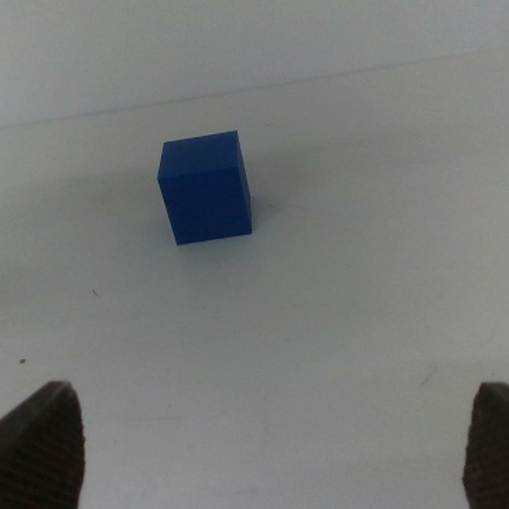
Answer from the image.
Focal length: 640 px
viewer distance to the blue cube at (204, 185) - 40 cm
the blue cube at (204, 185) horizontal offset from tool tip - 3 cm left
